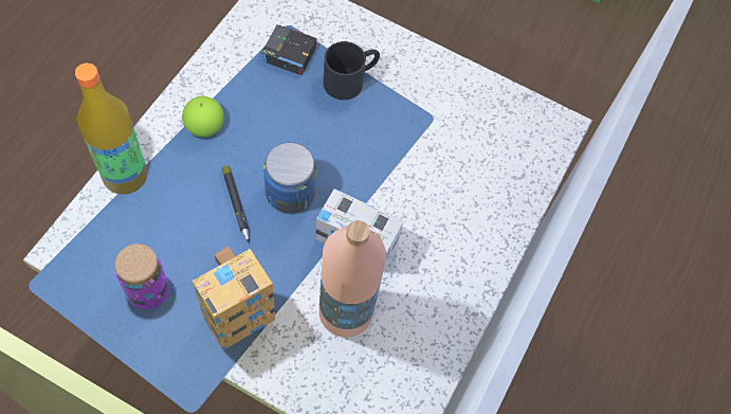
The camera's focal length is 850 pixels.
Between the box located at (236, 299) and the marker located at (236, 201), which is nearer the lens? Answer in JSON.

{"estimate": "box"}

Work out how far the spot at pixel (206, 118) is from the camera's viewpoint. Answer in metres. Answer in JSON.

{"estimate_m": 1.45}

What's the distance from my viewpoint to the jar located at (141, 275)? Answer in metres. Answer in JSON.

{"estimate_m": 1.26}

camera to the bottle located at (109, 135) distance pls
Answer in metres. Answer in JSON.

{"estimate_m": 1.28}

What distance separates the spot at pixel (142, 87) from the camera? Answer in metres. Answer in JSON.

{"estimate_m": 2.61}

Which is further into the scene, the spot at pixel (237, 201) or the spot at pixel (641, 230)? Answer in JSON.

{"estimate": "spot at pixel (641, 230)"}

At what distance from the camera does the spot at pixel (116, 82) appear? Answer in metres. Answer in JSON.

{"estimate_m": 2.61}

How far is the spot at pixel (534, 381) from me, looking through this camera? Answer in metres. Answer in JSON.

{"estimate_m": 2.29}

